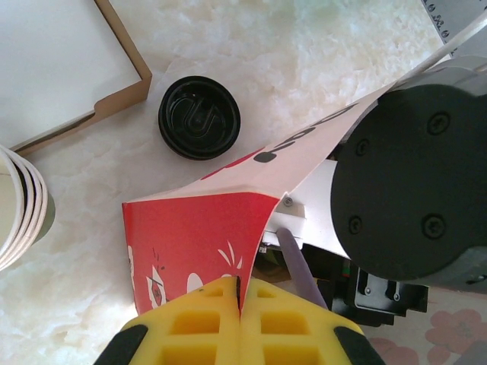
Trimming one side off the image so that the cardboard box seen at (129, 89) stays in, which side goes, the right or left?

right

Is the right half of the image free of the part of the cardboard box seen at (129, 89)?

yes

